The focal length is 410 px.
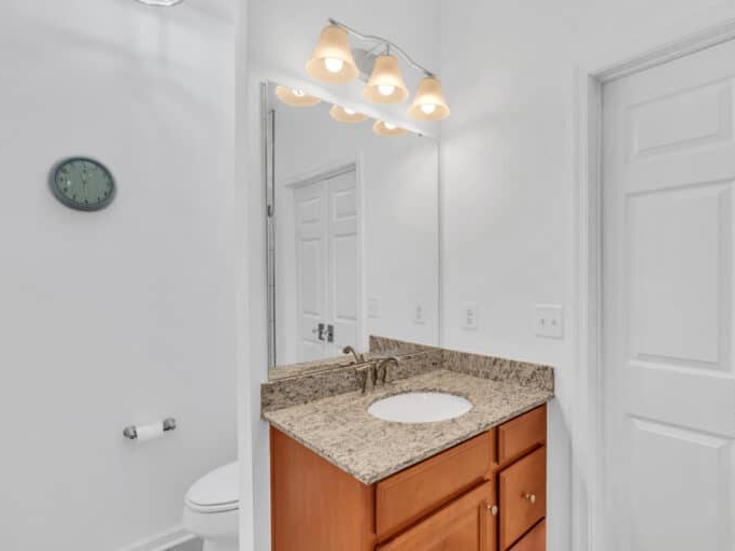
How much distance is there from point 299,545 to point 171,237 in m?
1.55

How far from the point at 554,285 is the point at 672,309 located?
365 mm

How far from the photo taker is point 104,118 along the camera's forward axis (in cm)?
189

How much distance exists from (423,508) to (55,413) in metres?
1.63

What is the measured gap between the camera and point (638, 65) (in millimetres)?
1335

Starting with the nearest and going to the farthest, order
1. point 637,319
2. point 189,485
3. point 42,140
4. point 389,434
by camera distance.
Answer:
point 389,434 < point 637,319 < point 42,140 < point 189,485

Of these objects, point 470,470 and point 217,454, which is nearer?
point 470,470

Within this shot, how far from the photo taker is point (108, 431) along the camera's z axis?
74.7 inches

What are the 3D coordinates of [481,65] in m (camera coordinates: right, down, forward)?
(0.49, -0.91, 1.73)

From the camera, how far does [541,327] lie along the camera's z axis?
5.03ft

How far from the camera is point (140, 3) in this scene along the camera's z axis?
1.98 m

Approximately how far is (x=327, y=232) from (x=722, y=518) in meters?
1.58

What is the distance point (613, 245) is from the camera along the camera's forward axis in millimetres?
1419

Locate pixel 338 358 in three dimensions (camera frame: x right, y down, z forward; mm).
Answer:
(-109, 320, 1559)

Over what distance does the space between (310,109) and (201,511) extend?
5.30ft

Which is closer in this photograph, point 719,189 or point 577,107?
point 719,189

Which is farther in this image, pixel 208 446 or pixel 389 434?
pixel 208 446

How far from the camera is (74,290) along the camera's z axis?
5.93 ft

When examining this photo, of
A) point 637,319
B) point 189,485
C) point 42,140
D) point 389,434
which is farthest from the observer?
point 189,485

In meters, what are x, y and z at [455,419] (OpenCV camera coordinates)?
(0.28, 0.45, 1.25)

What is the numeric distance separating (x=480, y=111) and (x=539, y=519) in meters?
1.63

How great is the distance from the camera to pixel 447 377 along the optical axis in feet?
5.75

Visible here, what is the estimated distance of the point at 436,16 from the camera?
74.9 inches
